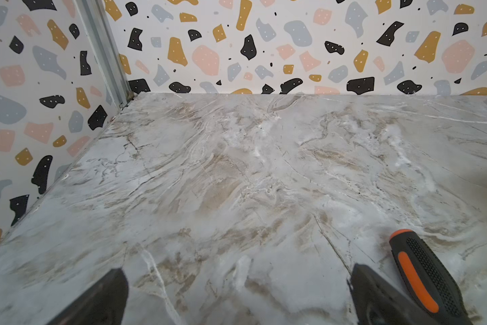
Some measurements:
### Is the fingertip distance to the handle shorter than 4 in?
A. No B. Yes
A

